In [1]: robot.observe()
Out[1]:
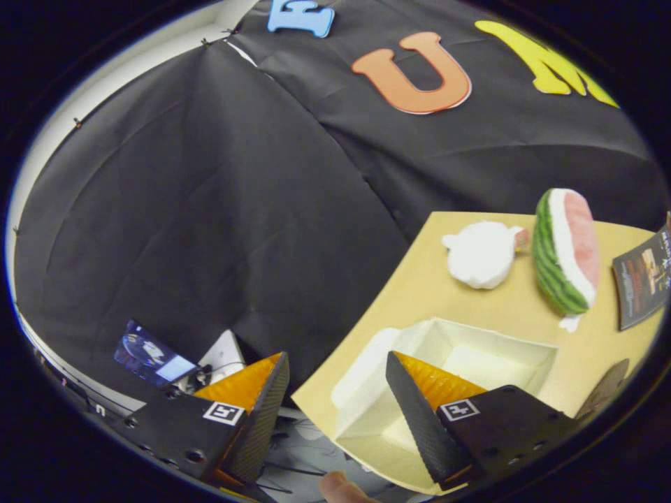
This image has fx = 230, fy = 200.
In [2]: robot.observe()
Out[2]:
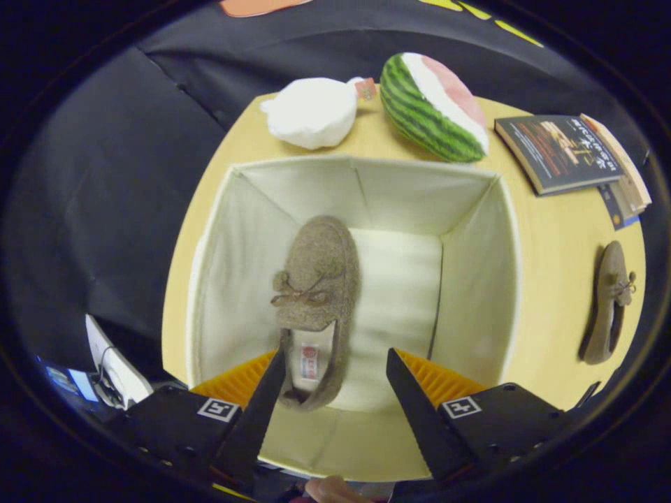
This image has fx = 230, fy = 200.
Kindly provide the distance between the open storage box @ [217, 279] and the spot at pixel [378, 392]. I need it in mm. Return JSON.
{"result_mm": 228}

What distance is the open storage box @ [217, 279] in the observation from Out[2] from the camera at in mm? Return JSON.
{"result_mm": 142}

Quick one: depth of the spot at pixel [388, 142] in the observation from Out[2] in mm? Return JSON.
{"result_mm": 324}

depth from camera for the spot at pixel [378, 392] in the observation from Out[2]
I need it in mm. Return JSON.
{"result_mm": 215}

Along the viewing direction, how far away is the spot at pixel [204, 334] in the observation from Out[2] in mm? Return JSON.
{"result_mm": 124}

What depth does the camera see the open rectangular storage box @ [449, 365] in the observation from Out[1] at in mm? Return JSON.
{"result_mm": 318}

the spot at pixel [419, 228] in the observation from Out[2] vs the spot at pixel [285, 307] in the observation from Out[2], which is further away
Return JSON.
{"result": "spot at pixel [419, 228] in the observation from Out[2]"}

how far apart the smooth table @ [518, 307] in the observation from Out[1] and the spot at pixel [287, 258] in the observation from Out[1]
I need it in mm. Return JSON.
{"result_mm": 748}

